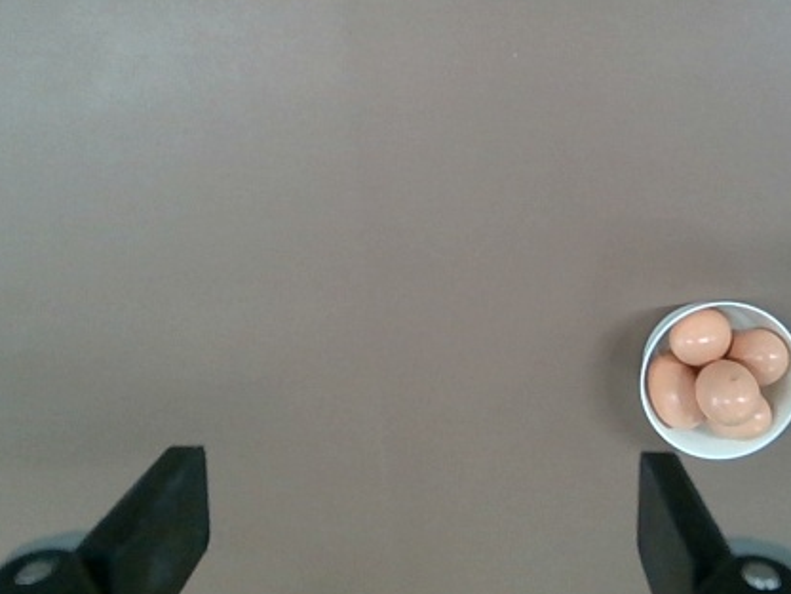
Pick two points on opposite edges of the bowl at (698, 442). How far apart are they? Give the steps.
Physical span ≈ 11.4 cm
Opposite edges: (721, 301), (721, 459)
Apparent span = 459 - 301 = 158 px
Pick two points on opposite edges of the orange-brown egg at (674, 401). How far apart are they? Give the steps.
Physical span ≈ 5.4 cm
Opposite edges: (665, 355), (680, 429)
Apparent span = √((680 - 665)² + (429 - 355)²) = 76 px
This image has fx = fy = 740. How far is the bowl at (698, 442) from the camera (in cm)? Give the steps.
Distance from the camera = focal length · physical span / apparent span = 740 · 11.4 / 158 = 53.4 cm
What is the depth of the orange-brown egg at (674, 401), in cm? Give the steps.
Distance from the camera = focal length · physical span / apparent span = 740 · 5.4 / 76 = 52.6 cm
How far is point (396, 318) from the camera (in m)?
0.571
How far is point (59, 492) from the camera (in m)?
0.590
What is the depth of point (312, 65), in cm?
54.9
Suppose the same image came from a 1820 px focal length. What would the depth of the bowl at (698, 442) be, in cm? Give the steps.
Distance from the camera = focal length · physical span / apparent span = 1820 · 11.4 / 158 = 131.3 cm
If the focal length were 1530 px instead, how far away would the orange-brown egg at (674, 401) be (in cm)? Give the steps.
Distance from the camera = focal length · physical span / apparent span = 1530 · 5.4 / 76 = 108.7 cm
